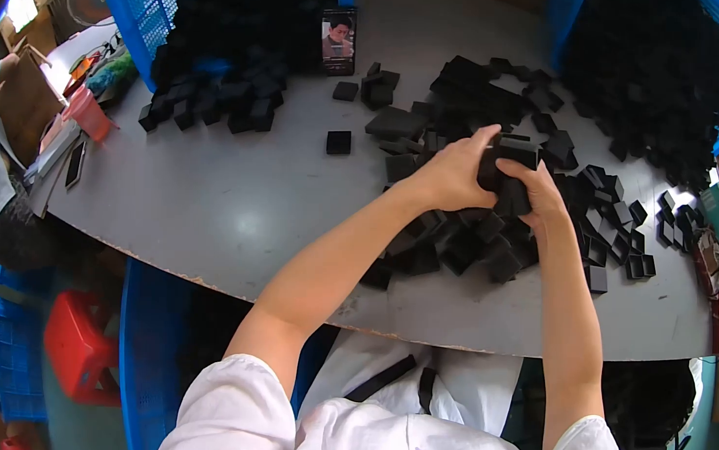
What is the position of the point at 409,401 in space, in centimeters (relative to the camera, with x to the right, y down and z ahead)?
(7.0, 28.1, 42.0)

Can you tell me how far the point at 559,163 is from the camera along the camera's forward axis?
0.526m

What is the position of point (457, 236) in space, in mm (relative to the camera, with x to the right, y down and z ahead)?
(153, 17, 460)

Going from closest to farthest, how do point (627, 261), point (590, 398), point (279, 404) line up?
point (279, 404) < point (590, 398) < point (627, 261)

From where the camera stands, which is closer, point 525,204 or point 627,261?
point 525,204

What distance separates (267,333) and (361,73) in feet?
1.958

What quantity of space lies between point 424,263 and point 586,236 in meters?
0.338

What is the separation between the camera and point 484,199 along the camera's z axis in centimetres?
32.5

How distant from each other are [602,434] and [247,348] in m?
0.381

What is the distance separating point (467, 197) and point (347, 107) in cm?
38.3

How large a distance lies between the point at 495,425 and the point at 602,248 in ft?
1.342

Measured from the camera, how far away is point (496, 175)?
330 millimetres

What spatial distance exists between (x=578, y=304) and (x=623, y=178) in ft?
1.682

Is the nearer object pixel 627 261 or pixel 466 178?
pixel 466 178

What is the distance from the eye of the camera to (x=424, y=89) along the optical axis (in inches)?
24.18

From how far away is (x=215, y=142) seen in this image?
0.559 meters

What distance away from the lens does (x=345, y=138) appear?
553mm

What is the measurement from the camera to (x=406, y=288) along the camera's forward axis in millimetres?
452

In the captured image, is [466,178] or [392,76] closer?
[466,178]

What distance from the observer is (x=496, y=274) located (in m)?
0.437

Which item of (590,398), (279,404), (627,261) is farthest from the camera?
(627,261)

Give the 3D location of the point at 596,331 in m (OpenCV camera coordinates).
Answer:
(0.287, 0.133, 0.271)

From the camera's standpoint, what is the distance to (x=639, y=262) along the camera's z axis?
1.453 feet
